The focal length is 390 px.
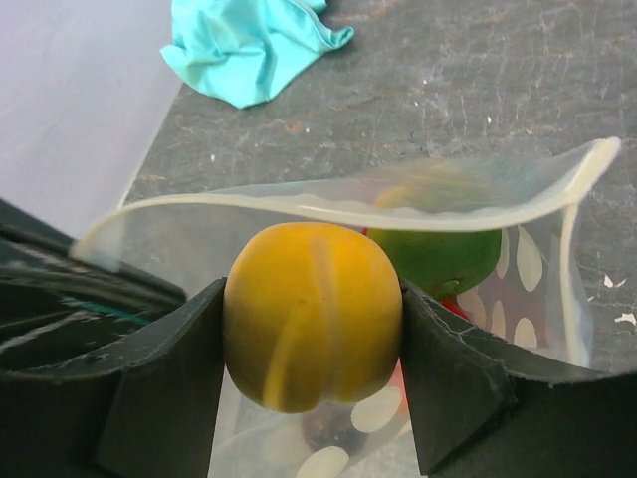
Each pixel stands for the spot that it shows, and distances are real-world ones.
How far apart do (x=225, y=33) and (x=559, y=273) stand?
433 mm

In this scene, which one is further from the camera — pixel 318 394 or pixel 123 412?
pixel 318 394

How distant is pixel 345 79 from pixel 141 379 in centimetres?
41.7

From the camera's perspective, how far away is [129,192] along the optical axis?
57.8cm

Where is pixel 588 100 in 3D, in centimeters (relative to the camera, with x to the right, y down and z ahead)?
(20.9, -10.8, 29.7)

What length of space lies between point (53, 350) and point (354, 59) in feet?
1.353

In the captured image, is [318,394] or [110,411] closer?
[110,411]

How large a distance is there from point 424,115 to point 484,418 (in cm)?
34.0

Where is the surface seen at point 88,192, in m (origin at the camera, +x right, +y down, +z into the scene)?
(-0.366, -0.076, 0.612)

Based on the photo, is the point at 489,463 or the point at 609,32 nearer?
the point at 489,463

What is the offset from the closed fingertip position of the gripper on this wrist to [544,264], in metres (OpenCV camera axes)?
(0.159, 0.000, 0.117)

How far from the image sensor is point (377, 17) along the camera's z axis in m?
0.433

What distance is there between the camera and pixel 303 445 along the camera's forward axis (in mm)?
311

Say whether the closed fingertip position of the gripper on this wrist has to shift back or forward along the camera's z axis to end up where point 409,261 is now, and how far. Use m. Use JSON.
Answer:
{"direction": "forward", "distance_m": 0.051}

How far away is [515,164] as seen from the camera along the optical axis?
308mm

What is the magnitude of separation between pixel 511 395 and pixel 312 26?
1.481ft

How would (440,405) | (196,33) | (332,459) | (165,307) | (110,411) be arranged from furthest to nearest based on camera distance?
(196,33) → (332,459) → (165,307) → (440,405) → (110,411)

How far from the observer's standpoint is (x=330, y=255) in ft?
0.379

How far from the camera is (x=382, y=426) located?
0.954 feet

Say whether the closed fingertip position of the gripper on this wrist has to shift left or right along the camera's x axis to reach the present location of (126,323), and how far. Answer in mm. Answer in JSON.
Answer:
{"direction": "left", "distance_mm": 61}

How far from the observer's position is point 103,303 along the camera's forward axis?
0.115 m

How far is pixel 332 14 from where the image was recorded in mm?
472

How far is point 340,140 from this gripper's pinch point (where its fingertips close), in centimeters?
28.5

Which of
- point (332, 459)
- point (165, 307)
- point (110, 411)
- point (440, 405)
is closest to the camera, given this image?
point (110, 411)

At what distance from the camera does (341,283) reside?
4.40 inches

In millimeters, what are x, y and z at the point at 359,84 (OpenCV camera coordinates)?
(45, -168, 417)

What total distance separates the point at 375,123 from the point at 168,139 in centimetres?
33.1
